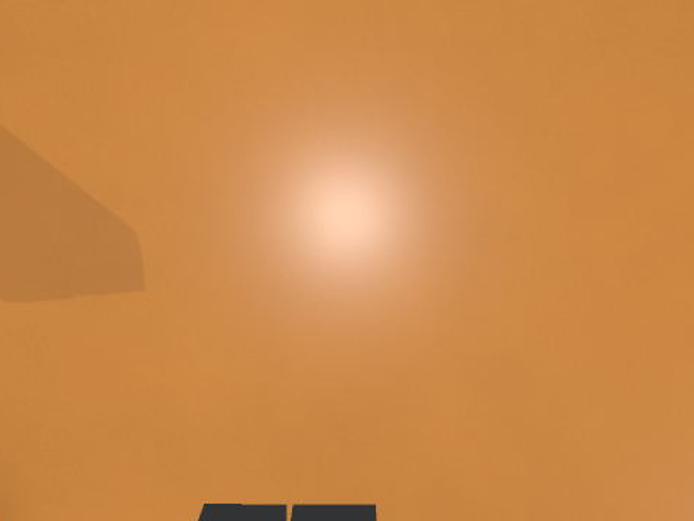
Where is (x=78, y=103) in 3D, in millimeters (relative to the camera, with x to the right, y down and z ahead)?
(-51, -30, 127)

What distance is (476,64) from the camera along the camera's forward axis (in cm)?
13.0

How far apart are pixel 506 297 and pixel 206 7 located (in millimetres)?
83

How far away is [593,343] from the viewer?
0.144 m

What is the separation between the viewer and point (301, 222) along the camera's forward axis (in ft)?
0.440

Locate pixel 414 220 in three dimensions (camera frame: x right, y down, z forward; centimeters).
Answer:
(1.4, -0.8, 13.6)

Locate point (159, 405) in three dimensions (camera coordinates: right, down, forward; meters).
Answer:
(-0.040, 0.031, 0.141)

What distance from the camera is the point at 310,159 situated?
5.19 inches

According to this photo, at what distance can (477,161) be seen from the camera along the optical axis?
0.134 meters

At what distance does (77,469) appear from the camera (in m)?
0.143

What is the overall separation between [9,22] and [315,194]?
0.214ft

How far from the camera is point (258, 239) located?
0.134 metres

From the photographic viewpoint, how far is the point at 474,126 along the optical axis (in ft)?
0.434

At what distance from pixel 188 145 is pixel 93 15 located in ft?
0.095

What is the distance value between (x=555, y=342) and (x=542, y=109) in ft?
0.160

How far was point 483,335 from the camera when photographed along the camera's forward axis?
14.2 centimetres

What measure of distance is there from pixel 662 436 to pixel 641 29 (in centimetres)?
8.7
